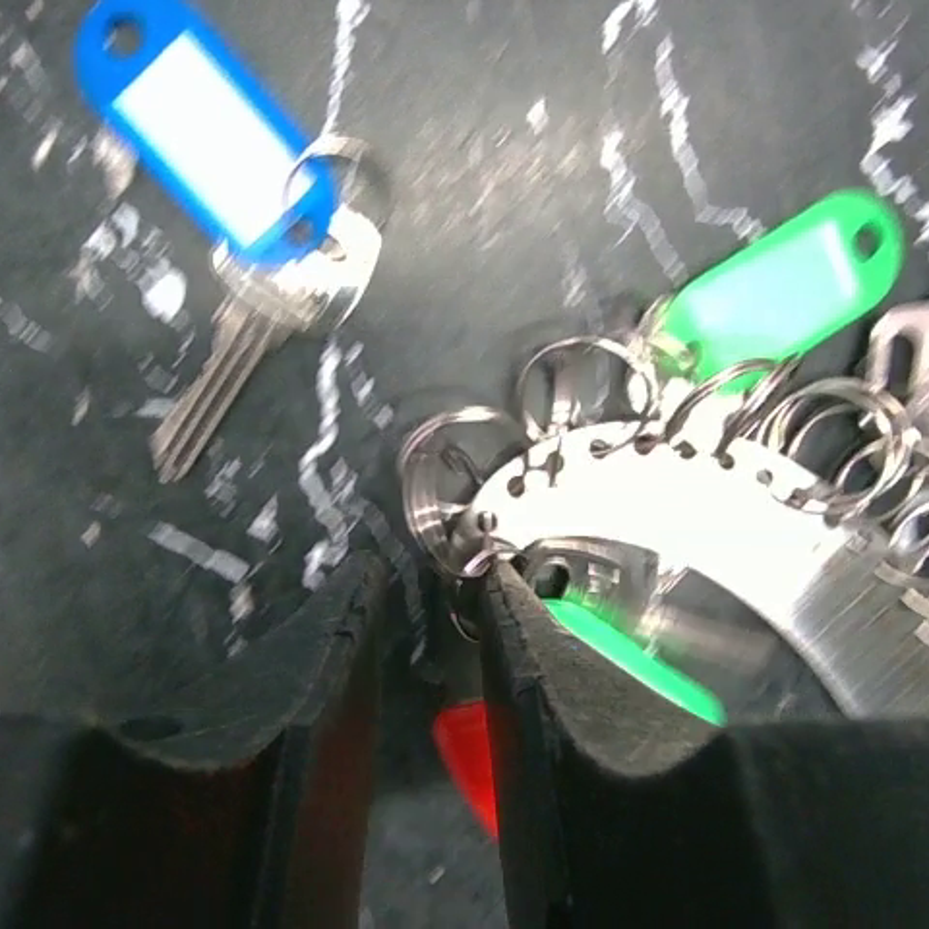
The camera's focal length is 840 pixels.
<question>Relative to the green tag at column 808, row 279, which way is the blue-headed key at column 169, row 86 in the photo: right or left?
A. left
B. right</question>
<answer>A</answer>
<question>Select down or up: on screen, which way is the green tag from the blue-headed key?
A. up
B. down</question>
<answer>B</answer>
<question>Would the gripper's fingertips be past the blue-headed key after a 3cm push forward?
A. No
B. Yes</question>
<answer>A</answer>
